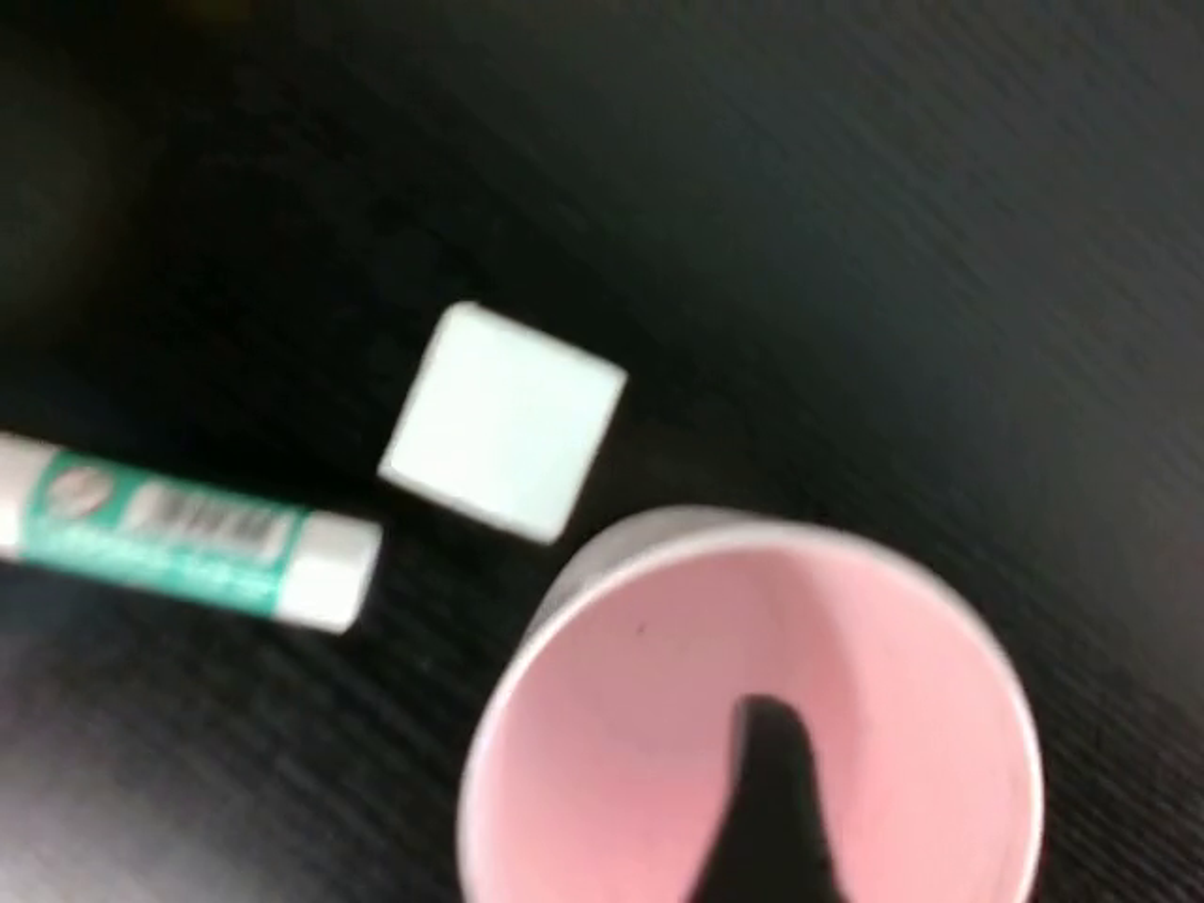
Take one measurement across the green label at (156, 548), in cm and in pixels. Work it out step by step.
Actual span ≈ 2.2 cm
Opposite edges: (147, 588), (173, 480)
Span in pixels = √((173 − 147)² + (588 − 480)²) = 111 px
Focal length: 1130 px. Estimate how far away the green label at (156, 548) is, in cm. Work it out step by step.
Depth = focal length × actual span / span in pixels = 1130 × 2.2 / 111 = 22.4 cm
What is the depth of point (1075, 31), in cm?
24.4
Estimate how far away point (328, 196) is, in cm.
23.2
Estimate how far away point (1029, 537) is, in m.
0.245
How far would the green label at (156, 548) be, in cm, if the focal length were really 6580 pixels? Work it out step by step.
Depth = focal length × actual span / span in pixels = 6580 × 2.2 / 111 = 130.4 cm
